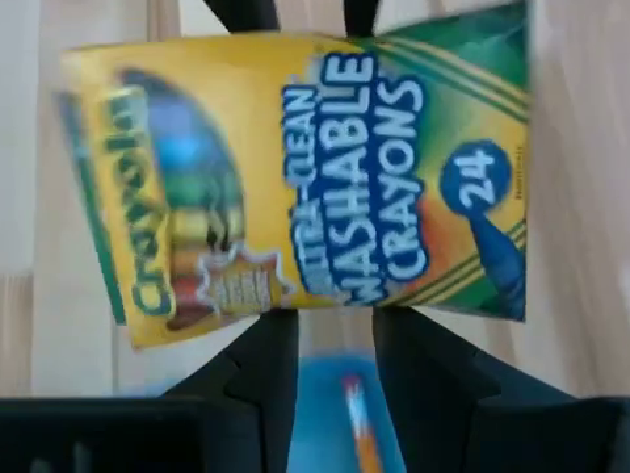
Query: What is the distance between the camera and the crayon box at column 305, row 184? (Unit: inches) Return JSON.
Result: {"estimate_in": 2.9}
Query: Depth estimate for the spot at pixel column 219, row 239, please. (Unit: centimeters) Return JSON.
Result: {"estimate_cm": 7.4}
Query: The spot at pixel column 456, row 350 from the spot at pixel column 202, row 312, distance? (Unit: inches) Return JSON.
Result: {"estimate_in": 1.8}
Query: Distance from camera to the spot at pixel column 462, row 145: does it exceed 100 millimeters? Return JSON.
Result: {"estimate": false}
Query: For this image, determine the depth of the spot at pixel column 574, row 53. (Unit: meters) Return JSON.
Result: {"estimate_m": 0.190}
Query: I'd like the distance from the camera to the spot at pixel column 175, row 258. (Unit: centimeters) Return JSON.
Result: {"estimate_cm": 7.4}
